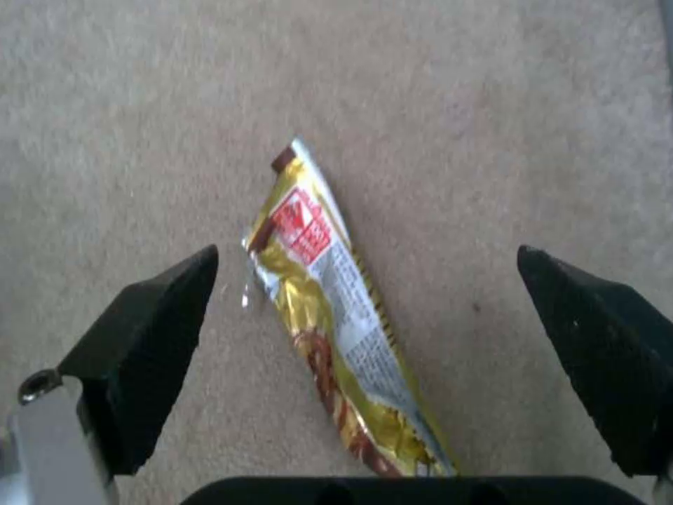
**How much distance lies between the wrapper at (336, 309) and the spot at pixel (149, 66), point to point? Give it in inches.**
7.3 inches

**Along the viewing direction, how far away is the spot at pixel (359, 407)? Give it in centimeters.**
17.1 centimeters

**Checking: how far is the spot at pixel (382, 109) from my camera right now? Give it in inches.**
9.2 inches

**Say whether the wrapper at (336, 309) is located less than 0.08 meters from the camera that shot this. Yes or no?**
no

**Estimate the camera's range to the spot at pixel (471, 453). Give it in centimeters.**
18.8 centimeters

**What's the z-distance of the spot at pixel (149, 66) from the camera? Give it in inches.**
9.4 inches

